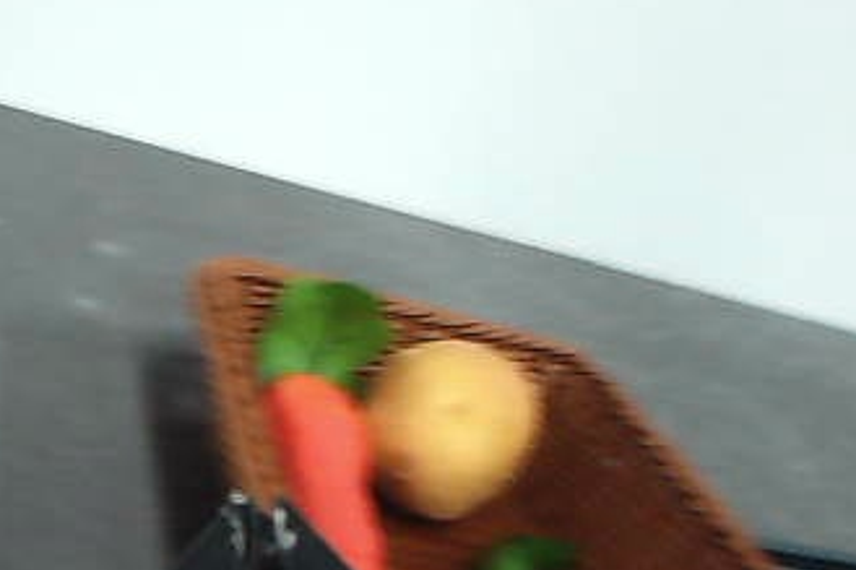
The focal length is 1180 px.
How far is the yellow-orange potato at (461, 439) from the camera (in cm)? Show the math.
Physical size ≈ 6.5 cm
Opposite edges: (445, 340), (473, 512)
Size in the image = √((473 − 445)² + (512 − 340)²) = 174 px
Depth = focal length × physical size / size in the image = 1180 × 6.5 / 174 = 44.1 cm
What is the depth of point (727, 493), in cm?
60.3
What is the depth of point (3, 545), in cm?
36.4
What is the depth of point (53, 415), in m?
0.44
